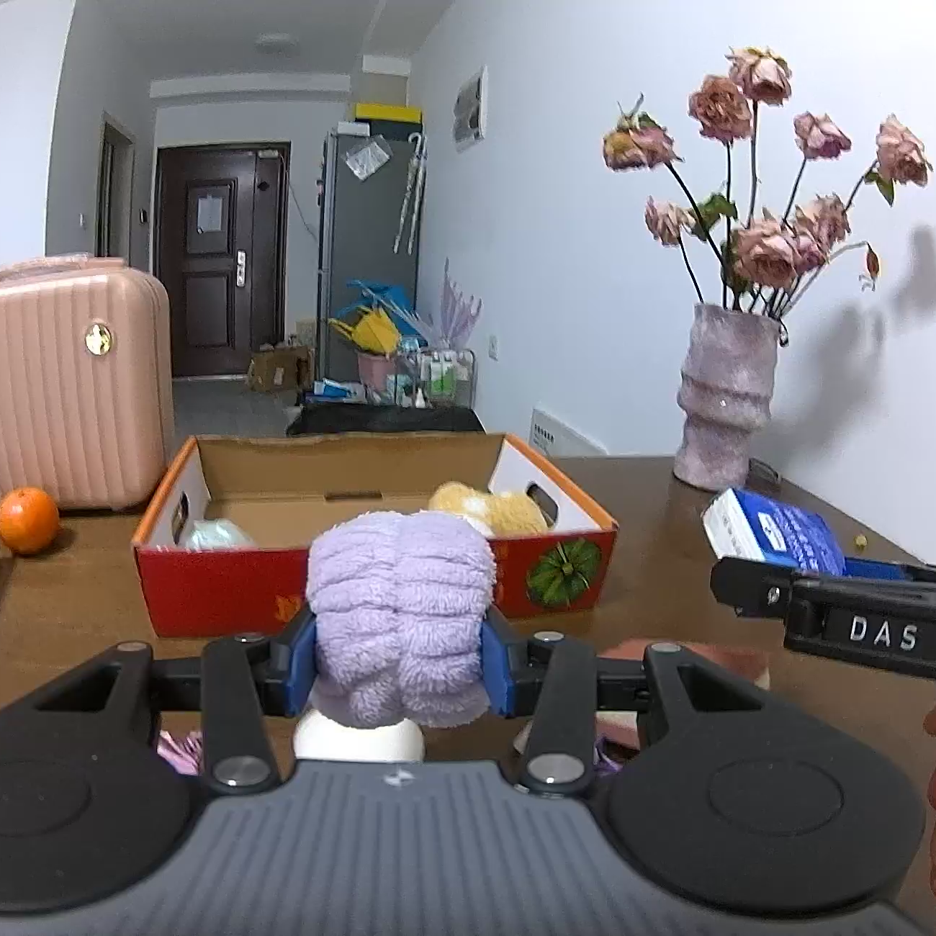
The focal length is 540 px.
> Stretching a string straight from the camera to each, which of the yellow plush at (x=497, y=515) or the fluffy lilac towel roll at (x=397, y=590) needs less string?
The fluffy lilac towel roll.
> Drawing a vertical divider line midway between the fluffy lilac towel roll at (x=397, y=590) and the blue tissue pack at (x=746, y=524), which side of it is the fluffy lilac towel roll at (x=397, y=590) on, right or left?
Left.
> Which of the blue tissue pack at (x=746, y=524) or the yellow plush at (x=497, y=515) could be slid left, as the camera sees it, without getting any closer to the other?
The yellow plush.
